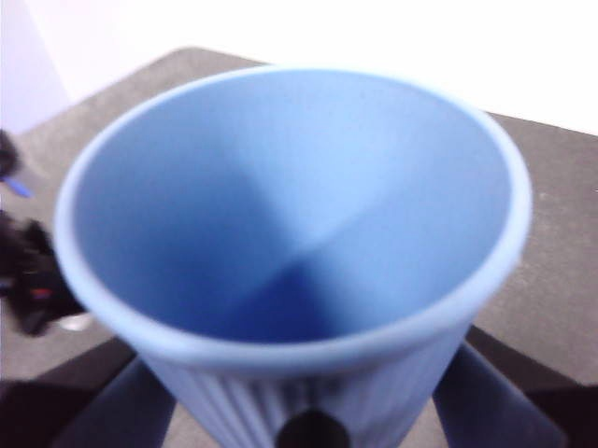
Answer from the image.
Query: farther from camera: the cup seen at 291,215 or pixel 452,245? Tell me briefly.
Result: Farther: the cup seen at 291,215
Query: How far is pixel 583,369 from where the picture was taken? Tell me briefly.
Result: Close to 41.7 centimeters.
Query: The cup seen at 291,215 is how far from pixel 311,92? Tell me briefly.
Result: It's about 3.7 centimeters.
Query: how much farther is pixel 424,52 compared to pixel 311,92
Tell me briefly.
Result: That's about 64.2 centimeters.
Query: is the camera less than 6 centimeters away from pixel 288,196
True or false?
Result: false
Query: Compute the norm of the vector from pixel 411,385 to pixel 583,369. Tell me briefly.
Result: It's about 44.9 centimeters.
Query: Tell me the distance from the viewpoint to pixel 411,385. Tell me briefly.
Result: Around 6.8 centimeters.
